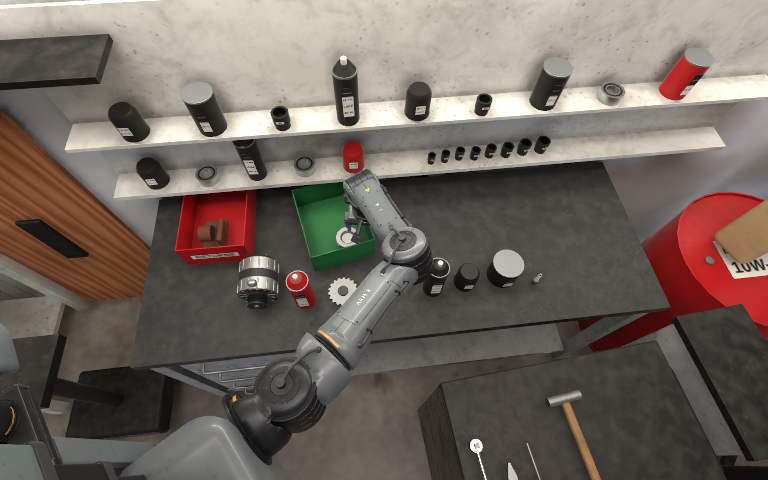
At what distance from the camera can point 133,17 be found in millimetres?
919

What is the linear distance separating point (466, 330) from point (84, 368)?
2.00 m

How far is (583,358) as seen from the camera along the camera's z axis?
1229 millimetres

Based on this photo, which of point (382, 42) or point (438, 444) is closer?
point (382, 42)

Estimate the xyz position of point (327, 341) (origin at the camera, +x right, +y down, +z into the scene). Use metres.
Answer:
(-0.096, 0.172, 0.685)

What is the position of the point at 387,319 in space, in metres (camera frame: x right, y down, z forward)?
(0.011, 0.260, 1.318)

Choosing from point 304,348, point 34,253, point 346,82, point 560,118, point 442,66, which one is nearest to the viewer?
point 304,348

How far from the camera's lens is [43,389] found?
121.9cm

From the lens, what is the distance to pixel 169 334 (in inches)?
50.54

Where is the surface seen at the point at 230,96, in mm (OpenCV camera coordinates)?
(-434, -406, 1142)

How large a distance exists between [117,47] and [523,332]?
195.3 centimetres

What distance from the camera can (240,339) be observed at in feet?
4.20

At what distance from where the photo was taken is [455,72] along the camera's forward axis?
1.16 meters

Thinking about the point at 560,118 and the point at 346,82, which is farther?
the point at 560,118

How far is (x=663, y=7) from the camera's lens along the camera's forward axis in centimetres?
105.3

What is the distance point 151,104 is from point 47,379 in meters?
0.90

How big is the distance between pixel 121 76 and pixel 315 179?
1.951ft

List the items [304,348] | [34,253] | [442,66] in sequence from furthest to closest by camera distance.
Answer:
[34,253]
[442,66]
[304,348]

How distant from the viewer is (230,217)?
1487 millimetres

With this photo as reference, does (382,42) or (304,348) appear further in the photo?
(382,42)

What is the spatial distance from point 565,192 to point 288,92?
108.9 cm

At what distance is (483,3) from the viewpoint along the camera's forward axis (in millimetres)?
987

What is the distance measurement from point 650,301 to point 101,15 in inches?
68.97
